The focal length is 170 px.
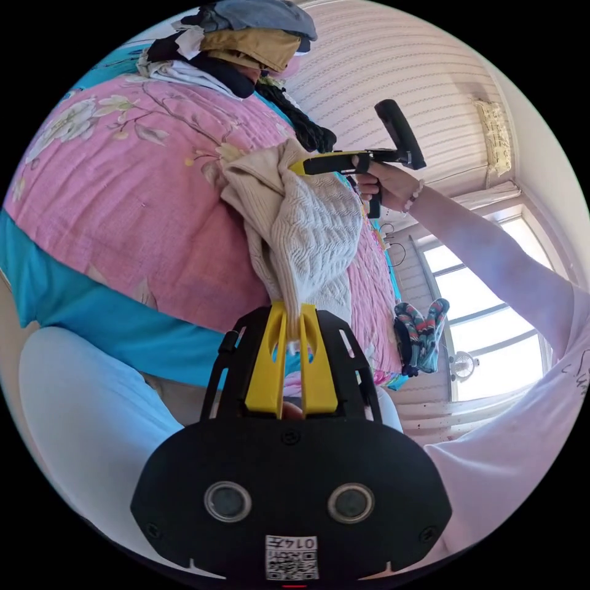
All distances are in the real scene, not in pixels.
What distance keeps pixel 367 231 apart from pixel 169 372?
1.104 meters

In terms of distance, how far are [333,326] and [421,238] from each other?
257.7 cm

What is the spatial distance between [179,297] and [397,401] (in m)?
1.978

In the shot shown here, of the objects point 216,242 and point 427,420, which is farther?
point 427,420

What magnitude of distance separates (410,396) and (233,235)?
195.7 cm

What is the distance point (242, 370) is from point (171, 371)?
15.0cm

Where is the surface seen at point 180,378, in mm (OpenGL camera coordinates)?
(-136, -90, -162)

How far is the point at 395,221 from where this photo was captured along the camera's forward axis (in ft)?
6.360

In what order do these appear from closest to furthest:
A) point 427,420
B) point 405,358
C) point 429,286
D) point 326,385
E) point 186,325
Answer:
point 326,385
point 186,325
point 405,358
point 427,420
point 429,286

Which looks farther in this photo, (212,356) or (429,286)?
(429,286)

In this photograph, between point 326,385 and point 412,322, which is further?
point 412,322

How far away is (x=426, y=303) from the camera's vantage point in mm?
1596

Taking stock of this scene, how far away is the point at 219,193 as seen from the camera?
0.174 metres

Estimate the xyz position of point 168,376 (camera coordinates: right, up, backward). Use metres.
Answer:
(-0.147, -0.085, -0.153)

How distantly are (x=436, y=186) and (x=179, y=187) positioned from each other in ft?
9.040

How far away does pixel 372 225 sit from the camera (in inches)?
50.84

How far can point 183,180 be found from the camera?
0.455 feet

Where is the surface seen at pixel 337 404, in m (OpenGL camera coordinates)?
(0.016, -0.042, -0.062)

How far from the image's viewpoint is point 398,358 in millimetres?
704

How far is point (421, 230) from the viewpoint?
190.0cm

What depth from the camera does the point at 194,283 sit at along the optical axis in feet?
0.468

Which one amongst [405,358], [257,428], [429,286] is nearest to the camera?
[257,428]

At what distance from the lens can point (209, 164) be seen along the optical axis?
0.544 ft
